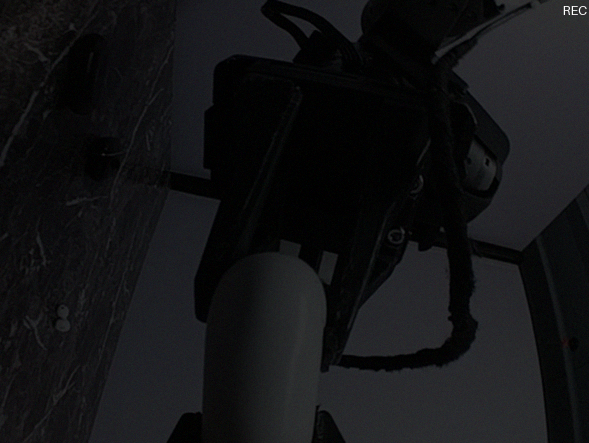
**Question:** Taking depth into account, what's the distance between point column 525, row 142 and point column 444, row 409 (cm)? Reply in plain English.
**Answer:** Straight line: 55.5 centimetres.

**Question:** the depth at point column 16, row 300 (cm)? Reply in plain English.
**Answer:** Point column 16, row 300 sits about 26.2 centimetres away.

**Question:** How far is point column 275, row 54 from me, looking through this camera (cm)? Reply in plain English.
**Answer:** Roughly 65.2 centimetres from the viewpoint.

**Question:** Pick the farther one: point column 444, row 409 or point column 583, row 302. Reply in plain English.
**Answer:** Probably point column 583, row 302.

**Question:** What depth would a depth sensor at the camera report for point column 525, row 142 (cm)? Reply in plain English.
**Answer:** About 74.5 centimetres.

